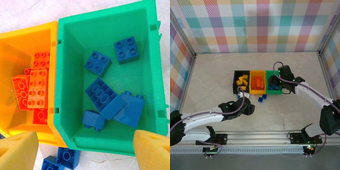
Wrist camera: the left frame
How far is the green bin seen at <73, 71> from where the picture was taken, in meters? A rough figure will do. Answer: approx. 0.20m
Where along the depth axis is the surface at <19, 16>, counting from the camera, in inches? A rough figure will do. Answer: approx. 13in
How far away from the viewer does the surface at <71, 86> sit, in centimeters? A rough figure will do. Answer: approx. 19cm
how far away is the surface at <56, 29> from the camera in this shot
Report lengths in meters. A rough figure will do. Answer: approx. 0.19m
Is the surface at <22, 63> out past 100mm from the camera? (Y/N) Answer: Y
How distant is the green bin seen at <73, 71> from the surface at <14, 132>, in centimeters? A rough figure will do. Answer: approx. 14cm
